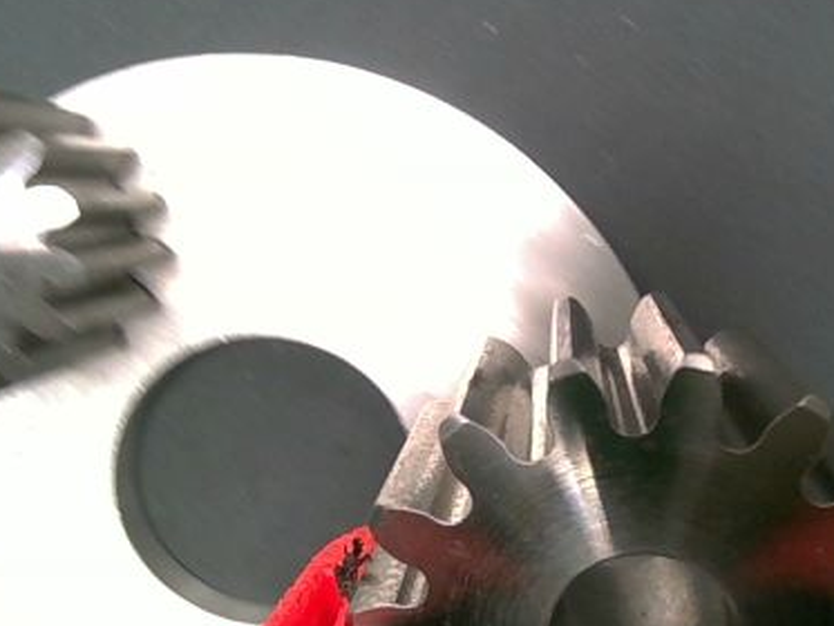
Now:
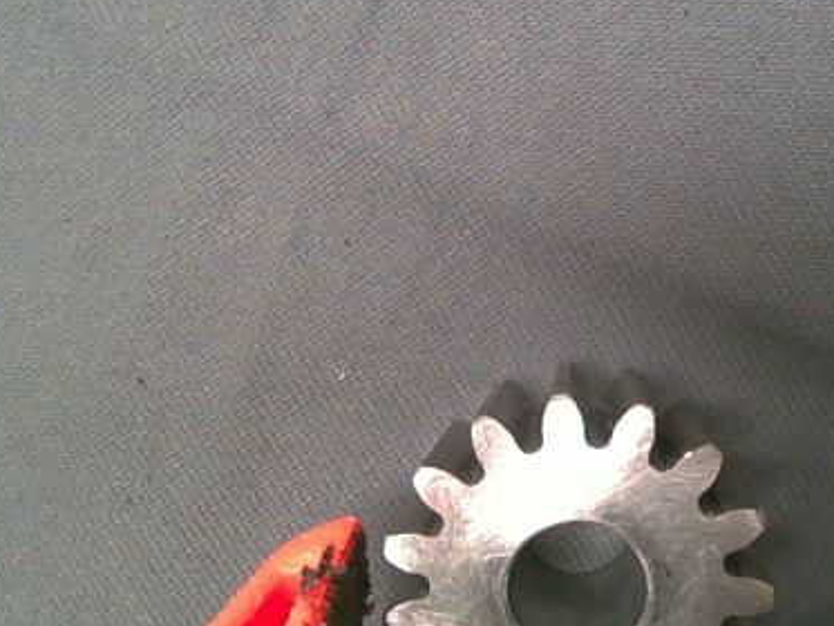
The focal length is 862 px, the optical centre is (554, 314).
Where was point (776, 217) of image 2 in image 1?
out of view
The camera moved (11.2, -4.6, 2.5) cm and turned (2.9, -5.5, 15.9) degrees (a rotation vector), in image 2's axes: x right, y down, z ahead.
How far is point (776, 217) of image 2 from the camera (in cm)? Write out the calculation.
Match in image 1: out of view, so can't triangulate
Depth: about 11.0 cm
